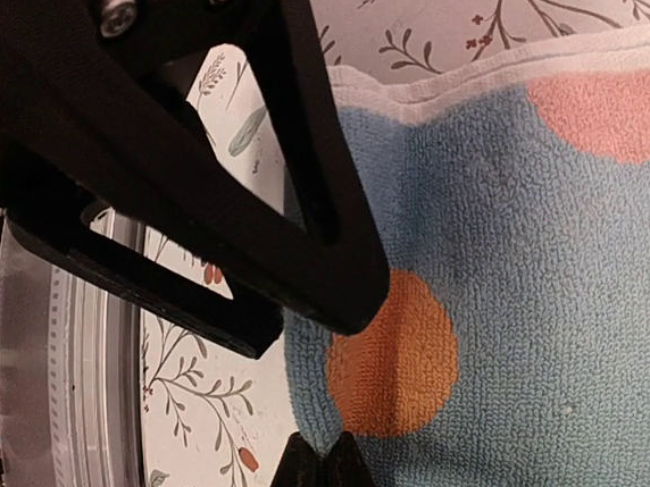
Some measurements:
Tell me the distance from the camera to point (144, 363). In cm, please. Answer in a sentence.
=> By my estimate, point (144, 363) is 17.4 cm from the camera.
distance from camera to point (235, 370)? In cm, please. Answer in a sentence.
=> The camera sees point (235, 370) at a depth of 13.8 cm.
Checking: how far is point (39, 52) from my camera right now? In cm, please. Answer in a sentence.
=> Relative to the camera, point (39, 52) sits at a depth of 3.2 cm.
